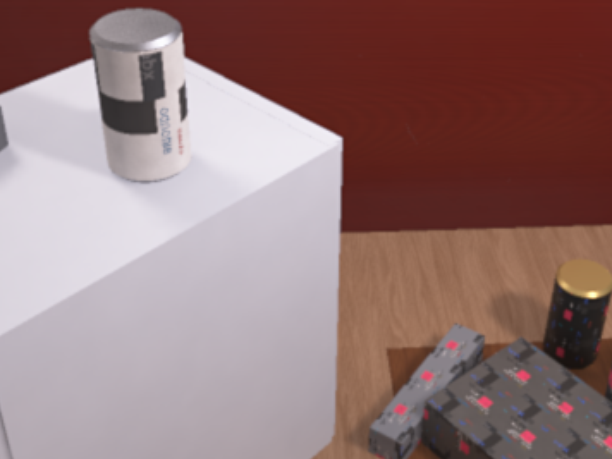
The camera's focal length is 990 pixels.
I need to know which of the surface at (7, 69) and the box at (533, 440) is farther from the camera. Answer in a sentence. From the camera's viewpoint, the farther of the surface at (7, 69) and the box at (533, 440) is the surface at (7, 69).
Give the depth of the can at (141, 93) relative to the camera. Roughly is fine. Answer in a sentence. Looking through the camera, the can at (141, 93) is about 29 inches away.
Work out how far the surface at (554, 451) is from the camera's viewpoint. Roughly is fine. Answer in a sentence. The range from the camera to the surface at (554, 451) is 38 inches.
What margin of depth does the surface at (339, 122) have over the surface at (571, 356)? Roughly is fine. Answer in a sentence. Measured from the camera, the surface at (339, 122) sits behind the surface at (571, 356) by 9 inches.
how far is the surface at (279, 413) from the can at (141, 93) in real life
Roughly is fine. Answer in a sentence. Taking depth into account, the can at (141, 93) and the surface at (279, 413) are 15 inches apart.
